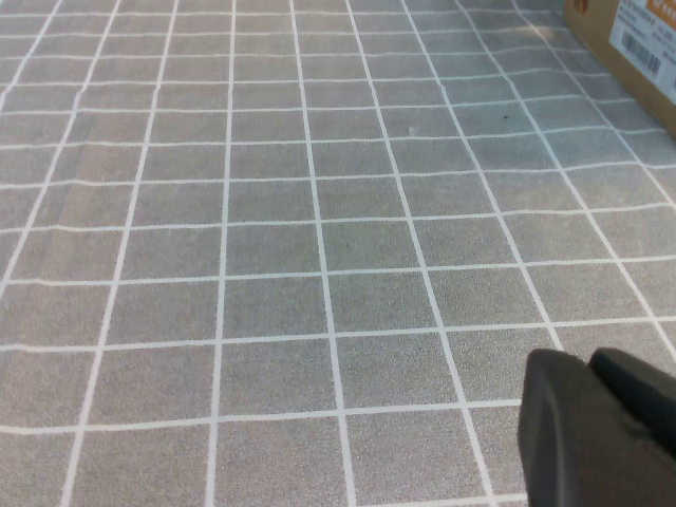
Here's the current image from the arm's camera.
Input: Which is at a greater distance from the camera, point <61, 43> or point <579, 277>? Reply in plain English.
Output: point <61, 43>
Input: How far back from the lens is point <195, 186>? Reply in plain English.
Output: 35.7 cm.
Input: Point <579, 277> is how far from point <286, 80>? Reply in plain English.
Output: I'd say 24.7 cm.
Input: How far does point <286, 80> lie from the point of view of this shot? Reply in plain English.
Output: It's about 45.0 cm away.
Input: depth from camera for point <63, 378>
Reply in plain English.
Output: The depth is 25.8 cm.
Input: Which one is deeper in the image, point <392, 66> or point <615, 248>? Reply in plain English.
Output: Point <392, 66>, I'd say.
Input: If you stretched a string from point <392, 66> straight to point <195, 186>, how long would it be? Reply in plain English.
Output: It comes to 19.4 cm.
